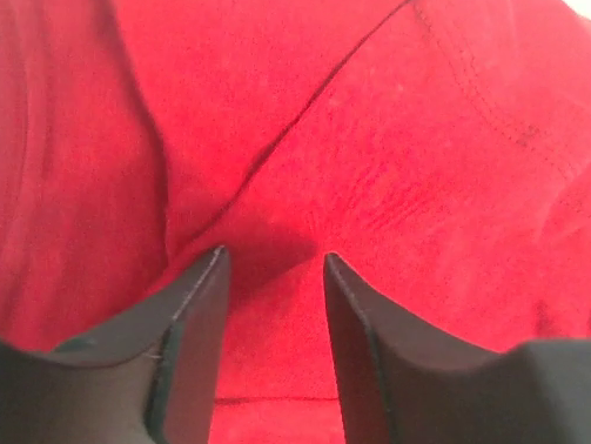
Say the depth of the spot at pixel <582, 130>. -> 193mm
Say the depth of the spot at pixel <543, 192>. -> 193mm
Say the depth of the spot at pixel <356, 108>. -> 153mm
Say the depth of the spot at pixel <32, 389>. -> 40mm
Say the depth of the spot at pixel <65, 80>. -> 118mm
Say the depth of the spot at pixel <589, 233>. -> 214mm
What's the length of the vector from the spot at pixel <356, 108> to the spot at pixel <495, 296>? -> 113mm
Need depth of the spot at pixel <495, 296> from the camera. -> 208mm
